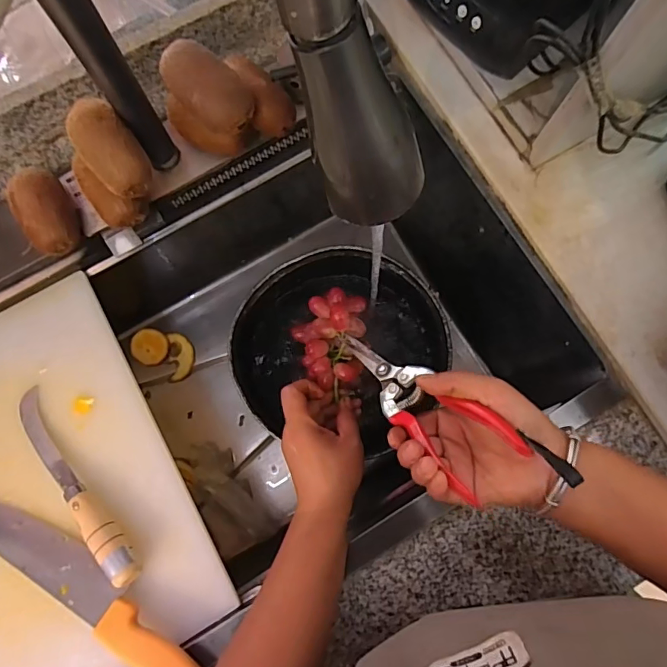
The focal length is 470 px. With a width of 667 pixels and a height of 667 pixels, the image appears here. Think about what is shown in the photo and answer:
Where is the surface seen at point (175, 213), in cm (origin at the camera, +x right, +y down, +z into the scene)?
(-15.9, -12.0, 47.5)

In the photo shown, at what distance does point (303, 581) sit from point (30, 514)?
0.264 m

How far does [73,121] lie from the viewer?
1.192 ft

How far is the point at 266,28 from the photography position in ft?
1.588

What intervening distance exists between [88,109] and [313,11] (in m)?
0.279

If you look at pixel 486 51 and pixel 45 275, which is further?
pixel 45 275

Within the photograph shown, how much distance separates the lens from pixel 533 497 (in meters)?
0.303

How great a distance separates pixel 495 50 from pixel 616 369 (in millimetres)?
297

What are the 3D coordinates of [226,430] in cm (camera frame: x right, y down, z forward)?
(-14.4, 13.0, 63.3)

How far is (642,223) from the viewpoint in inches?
17.17

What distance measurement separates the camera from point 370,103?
0.195m

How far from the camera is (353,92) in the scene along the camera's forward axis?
7.33 inches

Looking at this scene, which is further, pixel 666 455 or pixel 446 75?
pixel 446 75

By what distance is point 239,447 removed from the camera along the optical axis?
2.060 ft

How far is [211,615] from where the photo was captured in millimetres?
395

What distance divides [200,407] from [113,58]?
0.431 meters

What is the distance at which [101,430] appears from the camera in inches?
17.23

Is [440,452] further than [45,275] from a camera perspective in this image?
No

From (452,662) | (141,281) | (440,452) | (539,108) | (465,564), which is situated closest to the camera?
(452,662)

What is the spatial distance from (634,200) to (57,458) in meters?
0.582

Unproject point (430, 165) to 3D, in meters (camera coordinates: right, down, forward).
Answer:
(0.106, -0.183, 0.518)

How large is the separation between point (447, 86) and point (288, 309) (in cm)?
29.4

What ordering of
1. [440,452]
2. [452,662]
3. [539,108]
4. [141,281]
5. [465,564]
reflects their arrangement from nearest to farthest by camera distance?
[452,662]
[440,452]
[465,564]
[539,108]
[141,281]
